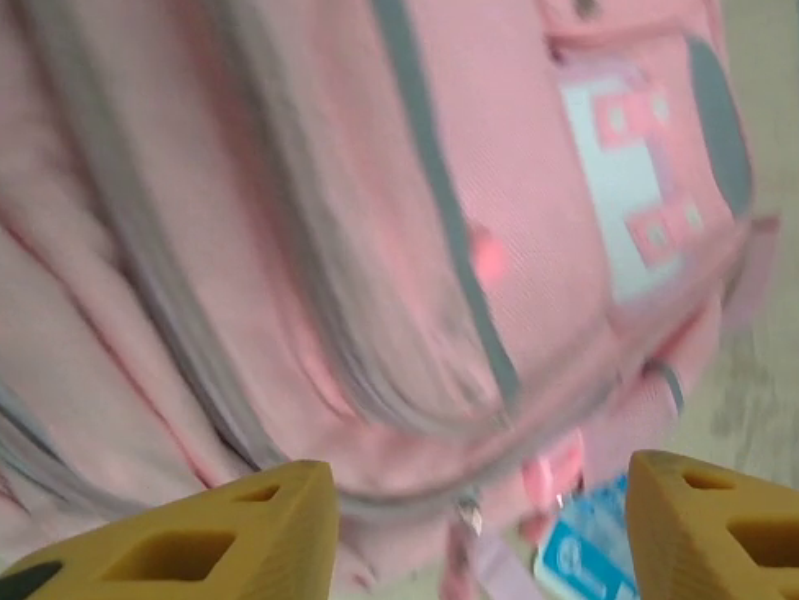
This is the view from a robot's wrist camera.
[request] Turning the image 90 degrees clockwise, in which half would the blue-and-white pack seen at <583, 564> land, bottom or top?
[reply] bottom
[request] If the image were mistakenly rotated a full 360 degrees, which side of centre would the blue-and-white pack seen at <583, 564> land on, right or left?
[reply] right
